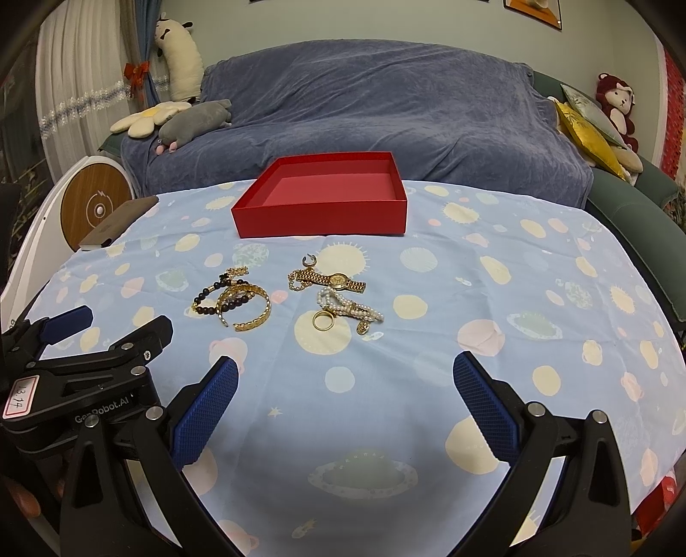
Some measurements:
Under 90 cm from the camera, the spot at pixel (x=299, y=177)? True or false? true
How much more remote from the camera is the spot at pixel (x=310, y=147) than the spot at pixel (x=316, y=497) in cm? In this image, the spot at pixel (x=310, y=147) is behind the spot at pixel (x=316, y=497) by roughly 73.6 cm.
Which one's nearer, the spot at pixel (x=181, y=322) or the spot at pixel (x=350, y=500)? In this photo, of the spot at pixel (x=181, y=322) and the spot at pixel (x=350, y=500), the one closer to the camera is the spot at pixel (x=350, y=500).
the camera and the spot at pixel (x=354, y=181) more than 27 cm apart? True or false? true
